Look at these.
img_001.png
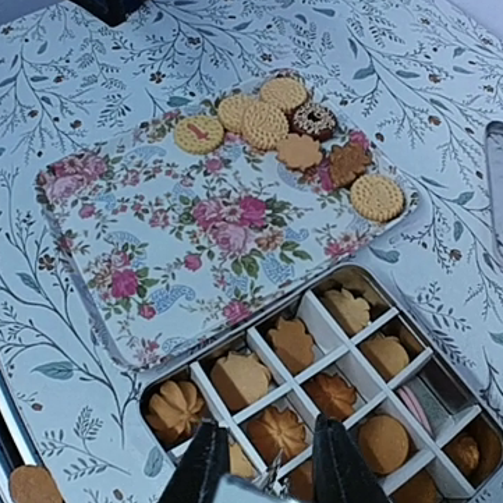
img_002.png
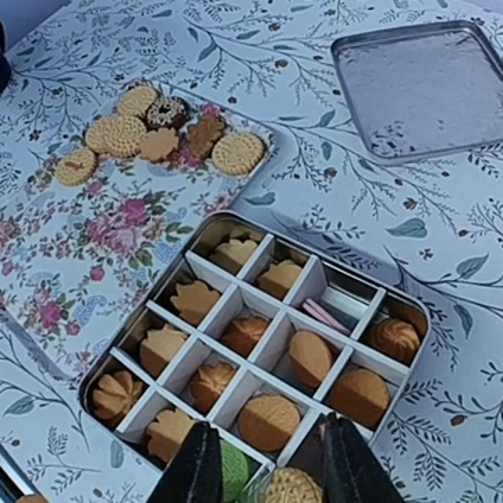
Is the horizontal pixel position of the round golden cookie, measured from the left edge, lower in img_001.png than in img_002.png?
No.
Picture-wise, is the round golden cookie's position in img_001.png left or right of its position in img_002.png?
Right.
